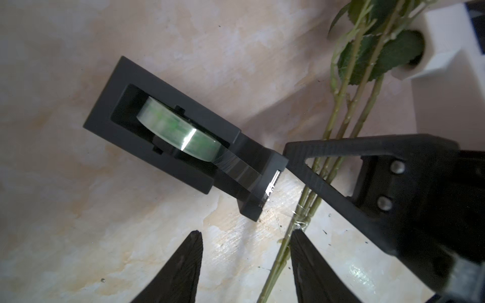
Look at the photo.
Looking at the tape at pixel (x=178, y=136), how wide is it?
Around 13 mm across.
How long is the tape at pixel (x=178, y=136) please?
Approximately 76 mm.
